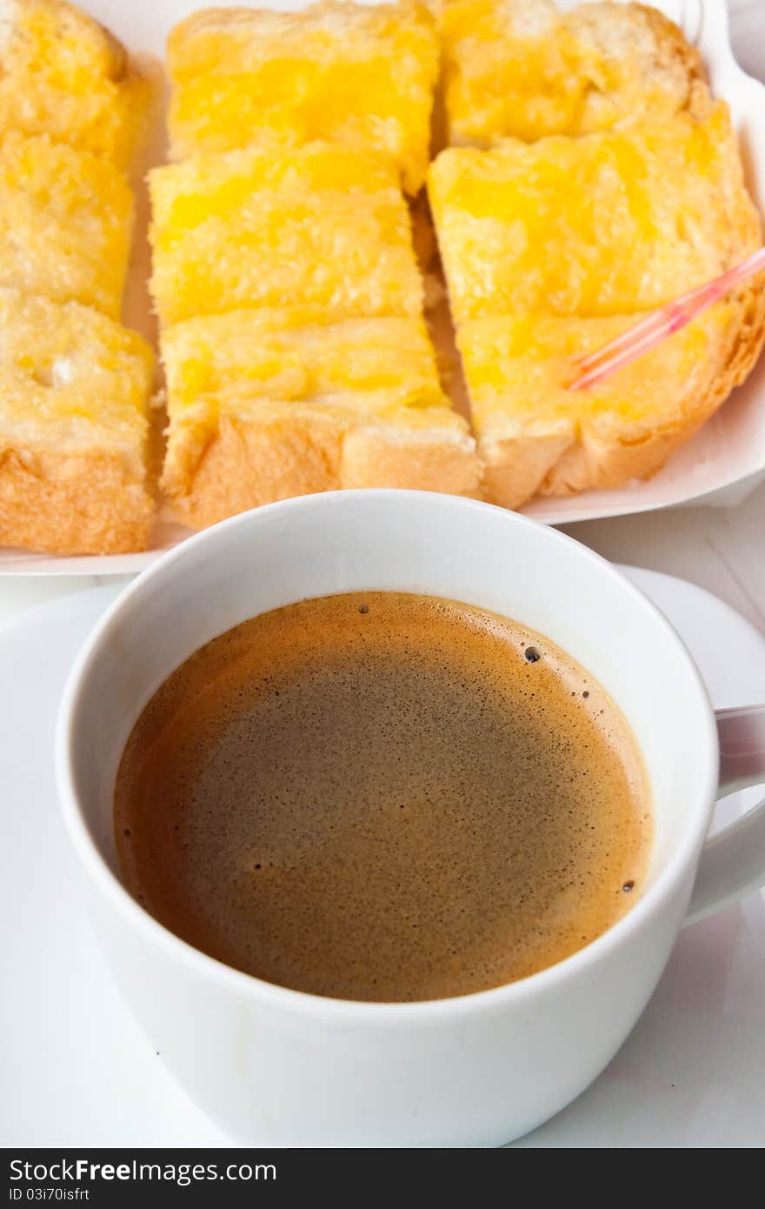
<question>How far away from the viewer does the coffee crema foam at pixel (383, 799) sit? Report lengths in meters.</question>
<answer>0.263 m.</answer>
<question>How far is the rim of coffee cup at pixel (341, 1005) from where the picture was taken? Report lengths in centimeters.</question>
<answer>22.1 cm.</answer>
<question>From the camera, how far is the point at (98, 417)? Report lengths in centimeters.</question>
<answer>38.1 cm.</answer>
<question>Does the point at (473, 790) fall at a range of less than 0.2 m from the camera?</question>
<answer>Nope.</answer>
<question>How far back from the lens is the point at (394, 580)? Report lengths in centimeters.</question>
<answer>28.0 cm.</answer>
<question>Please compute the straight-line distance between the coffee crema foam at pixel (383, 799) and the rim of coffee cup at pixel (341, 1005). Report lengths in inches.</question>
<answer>1.9 in.</answer>
